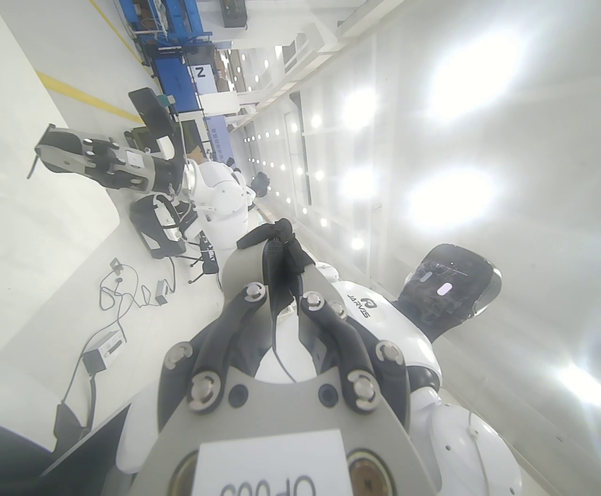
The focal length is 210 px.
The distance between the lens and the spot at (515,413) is 319 cm.
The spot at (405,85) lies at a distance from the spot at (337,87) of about 182 cm.
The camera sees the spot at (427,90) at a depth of 335 cm.
